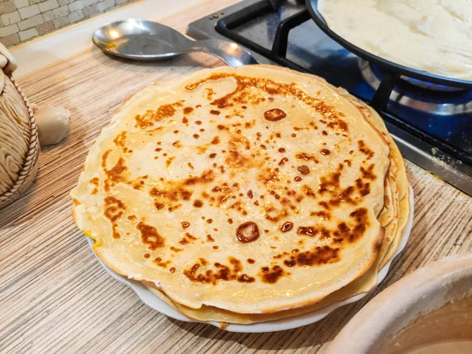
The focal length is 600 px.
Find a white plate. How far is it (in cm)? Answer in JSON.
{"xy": [262, 326], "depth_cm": 36.1}
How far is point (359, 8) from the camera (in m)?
0.581
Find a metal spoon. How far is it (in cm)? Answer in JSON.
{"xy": [161, 42], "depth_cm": 57.1}
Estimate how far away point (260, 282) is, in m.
0.371
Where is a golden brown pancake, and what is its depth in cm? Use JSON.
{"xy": [238, 190], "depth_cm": 42.1}
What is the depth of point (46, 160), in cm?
47.8
